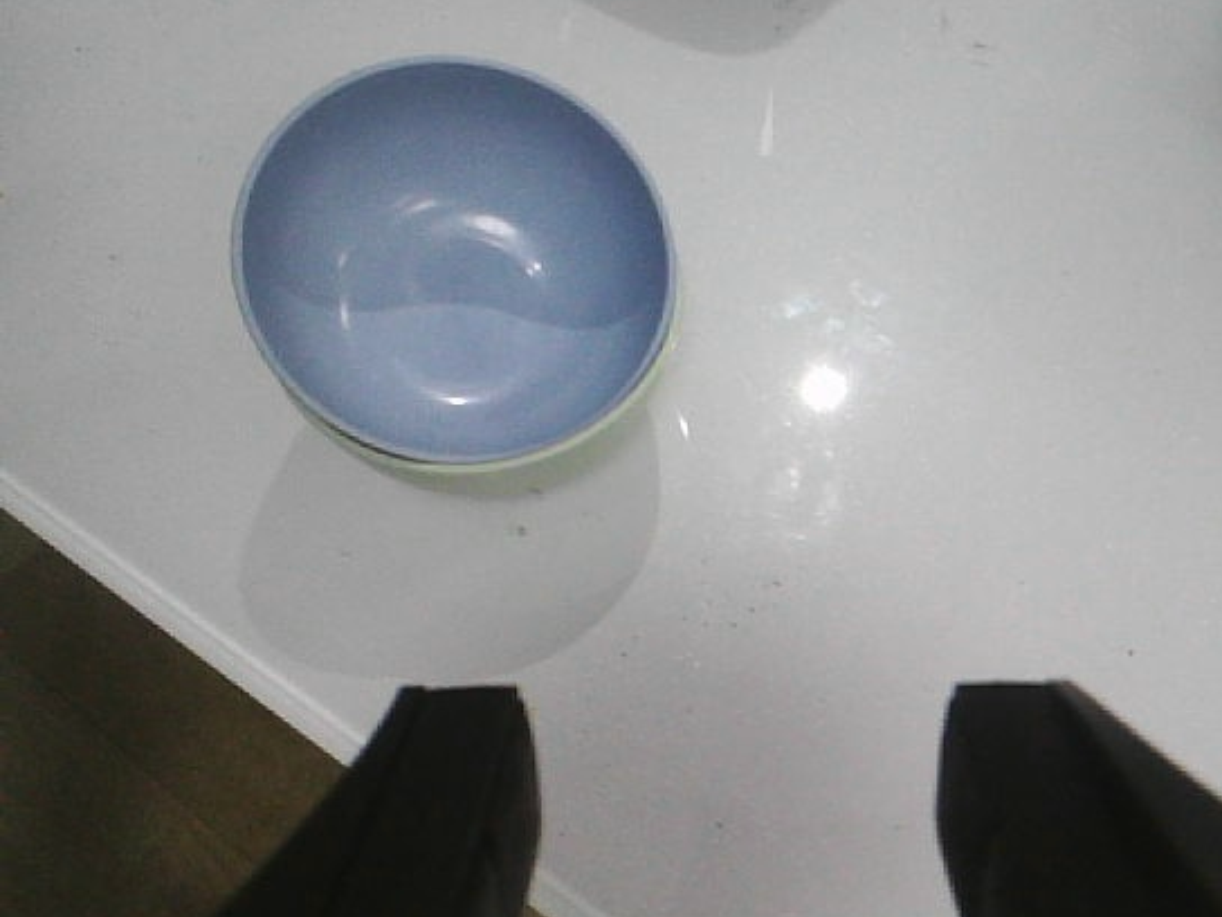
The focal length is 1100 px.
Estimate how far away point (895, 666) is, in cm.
36.5
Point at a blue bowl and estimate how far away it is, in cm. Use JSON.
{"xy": [457, 252], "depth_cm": 40.2}
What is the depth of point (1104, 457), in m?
0.405
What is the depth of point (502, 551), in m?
0.382
